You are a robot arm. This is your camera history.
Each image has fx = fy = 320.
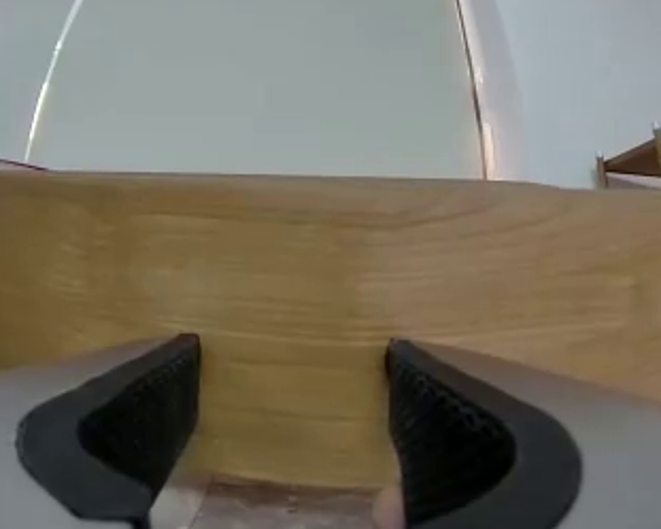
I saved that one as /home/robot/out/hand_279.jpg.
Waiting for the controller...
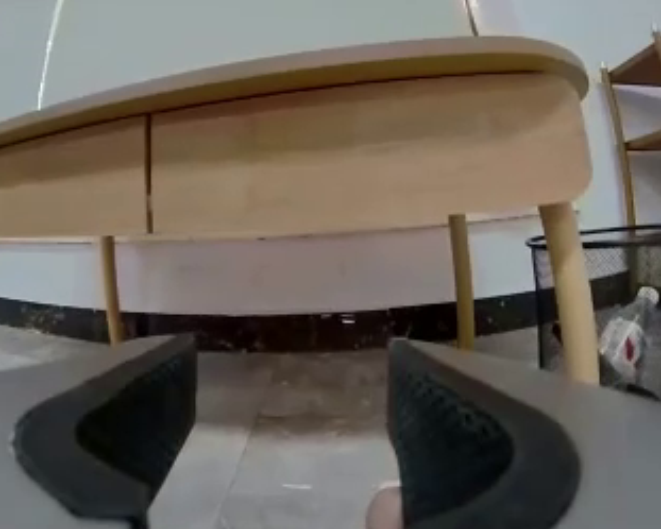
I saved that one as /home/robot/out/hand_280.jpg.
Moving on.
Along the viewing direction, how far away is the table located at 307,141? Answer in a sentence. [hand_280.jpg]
It's 0.248 m away.
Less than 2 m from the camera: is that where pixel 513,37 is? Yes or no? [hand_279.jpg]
yes
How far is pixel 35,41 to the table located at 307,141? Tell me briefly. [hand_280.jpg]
1.682 m
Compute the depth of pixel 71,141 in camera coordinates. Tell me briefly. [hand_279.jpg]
0.927 m from the camera.
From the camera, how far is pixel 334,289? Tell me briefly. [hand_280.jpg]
Close to 0.802 m.
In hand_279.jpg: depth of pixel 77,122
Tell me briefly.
Looks like 0.927 m.
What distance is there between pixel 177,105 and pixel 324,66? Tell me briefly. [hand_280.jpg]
About 0.140 m.
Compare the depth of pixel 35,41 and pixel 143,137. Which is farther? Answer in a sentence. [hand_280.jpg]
My answer is pixel 35,41.
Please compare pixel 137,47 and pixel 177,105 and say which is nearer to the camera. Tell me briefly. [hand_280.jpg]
Closer: pixel 177,105
